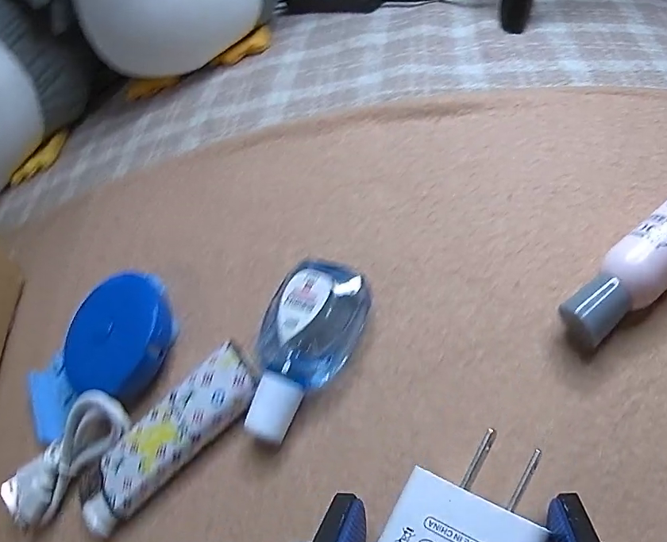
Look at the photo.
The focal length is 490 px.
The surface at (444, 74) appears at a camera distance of 9 in.
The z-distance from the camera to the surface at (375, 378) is 6 in.
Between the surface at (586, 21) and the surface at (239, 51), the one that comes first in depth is the surface at (586, 21).
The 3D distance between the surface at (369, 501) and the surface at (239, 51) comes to 10 in.
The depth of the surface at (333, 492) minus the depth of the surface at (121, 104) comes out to -8 in.
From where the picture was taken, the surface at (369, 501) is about 5 in away.
